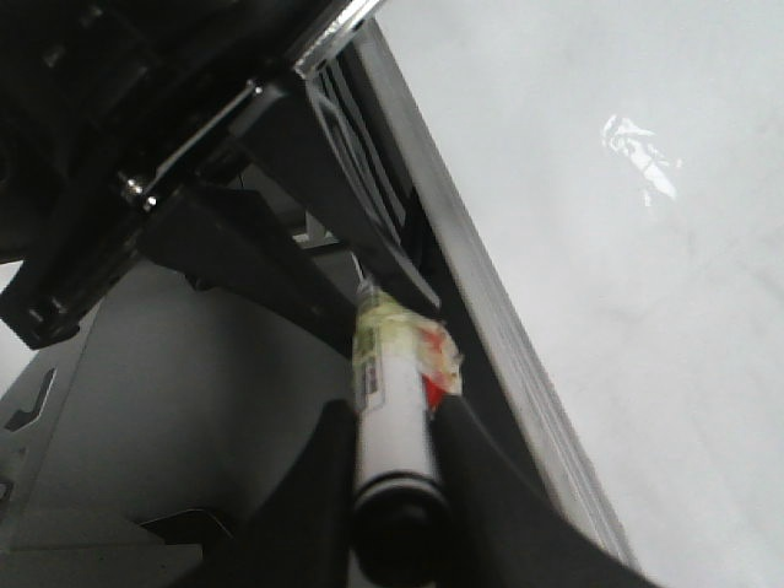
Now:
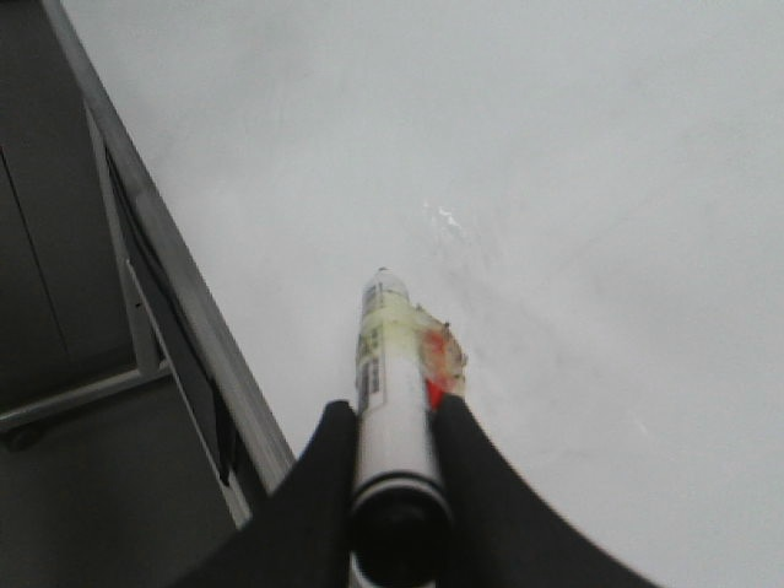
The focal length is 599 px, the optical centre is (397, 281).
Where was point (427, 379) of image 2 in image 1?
moved
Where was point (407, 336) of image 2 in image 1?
moved
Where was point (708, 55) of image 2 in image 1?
out of view
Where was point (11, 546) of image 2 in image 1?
[192, 372]
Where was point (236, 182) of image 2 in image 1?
[488, 25]
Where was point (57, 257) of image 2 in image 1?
hidden
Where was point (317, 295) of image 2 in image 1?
[584, 164]
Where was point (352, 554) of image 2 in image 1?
on the gripper
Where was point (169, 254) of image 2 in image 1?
[401, 106]
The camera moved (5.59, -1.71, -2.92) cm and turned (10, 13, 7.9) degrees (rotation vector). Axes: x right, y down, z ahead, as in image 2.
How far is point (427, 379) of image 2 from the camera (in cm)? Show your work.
In image 1: it moved, so can't triangulate
Estimated depth ~ 11.8 cm
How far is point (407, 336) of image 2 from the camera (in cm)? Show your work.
In image 1: it moved, so can't triangulate
Estimated depth ~ 13.4 cm
